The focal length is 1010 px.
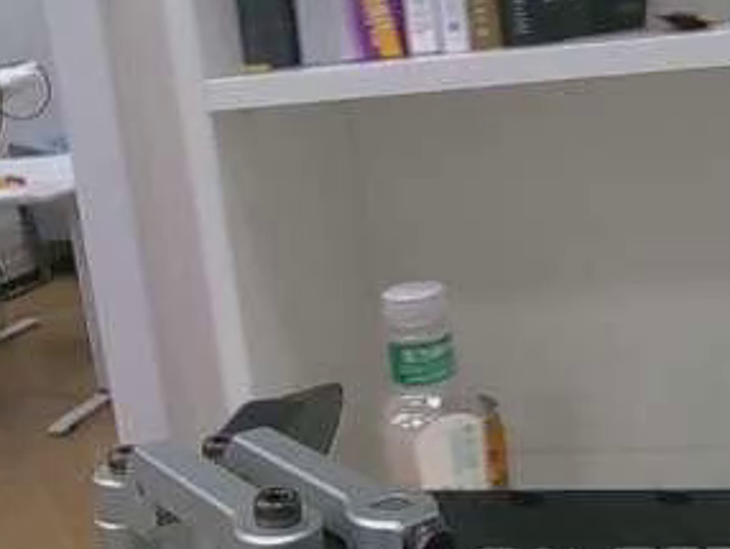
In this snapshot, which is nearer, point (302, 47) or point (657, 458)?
point (302, 47)

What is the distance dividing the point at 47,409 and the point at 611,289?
3.771 ft

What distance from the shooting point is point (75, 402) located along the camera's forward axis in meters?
1.356

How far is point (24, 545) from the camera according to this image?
102.1 centimetres

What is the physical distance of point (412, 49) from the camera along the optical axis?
240 mm

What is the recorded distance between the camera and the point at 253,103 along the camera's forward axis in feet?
0.769

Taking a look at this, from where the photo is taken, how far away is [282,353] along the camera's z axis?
0.882 ft

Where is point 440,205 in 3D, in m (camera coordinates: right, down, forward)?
(0.024, -0.022, 0.324)

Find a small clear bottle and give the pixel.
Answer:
(427, 391)

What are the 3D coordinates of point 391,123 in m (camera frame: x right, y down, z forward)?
(0.009, -0.048, 0.321)

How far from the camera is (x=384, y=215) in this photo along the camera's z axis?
33.0 centimetres

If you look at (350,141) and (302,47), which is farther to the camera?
(350,141)

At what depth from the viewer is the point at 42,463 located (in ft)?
3.930

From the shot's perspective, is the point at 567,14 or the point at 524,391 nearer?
the point at 567,14

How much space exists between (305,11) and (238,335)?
0.081 metres

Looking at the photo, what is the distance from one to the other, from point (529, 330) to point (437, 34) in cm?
12.3

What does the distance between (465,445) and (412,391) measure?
1.9 centimetres

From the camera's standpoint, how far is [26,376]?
146.8cm
